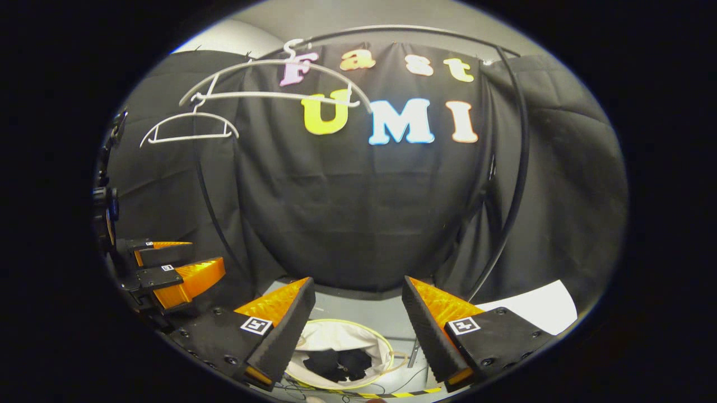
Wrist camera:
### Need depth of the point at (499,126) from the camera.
26.5 in

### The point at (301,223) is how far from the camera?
38.7 in

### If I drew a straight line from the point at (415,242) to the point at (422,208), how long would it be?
9.1 in

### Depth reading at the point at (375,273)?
41.6 in

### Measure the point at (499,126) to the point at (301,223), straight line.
51.4 in

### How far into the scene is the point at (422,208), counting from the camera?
36.9 in

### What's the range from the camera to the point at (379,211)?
37.5 in

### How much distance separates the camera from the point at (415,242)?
39.1 in

